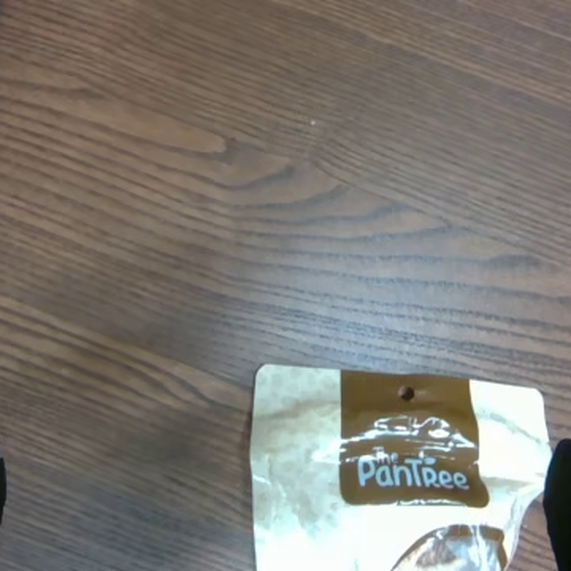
Q: Left or right of the claw is the brown pouch near [400, 459]?
A: Right.
Q: Along the gripper's pointing direction, how far is the fingertip plane from the brown pouch near [400, 459] in mm?
A: 114 mm.
